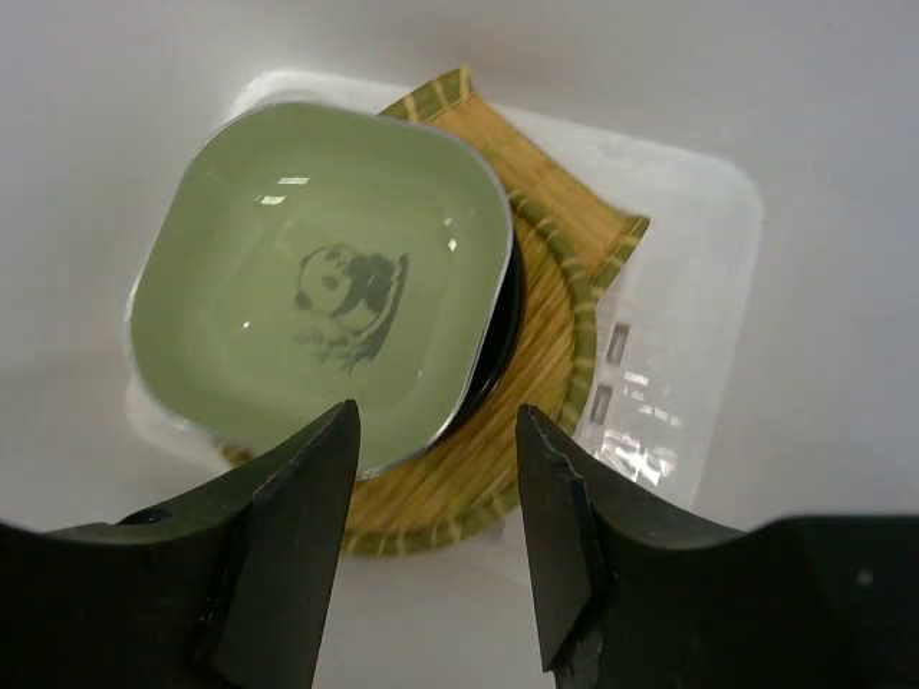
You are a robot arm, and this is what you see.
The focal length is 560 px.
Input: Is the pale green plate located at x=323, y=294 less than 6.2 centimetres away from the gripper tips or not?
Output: No
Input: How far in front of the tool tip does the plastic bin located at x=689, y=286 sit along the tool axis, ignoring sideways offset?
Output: Around 4.7 inches
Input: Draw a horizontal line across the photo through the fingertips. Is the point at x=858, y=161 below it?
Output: No
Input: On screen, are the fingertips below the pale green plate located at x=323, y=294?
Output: Yes
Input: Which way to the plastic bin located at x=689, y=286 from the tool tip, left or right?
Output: Right
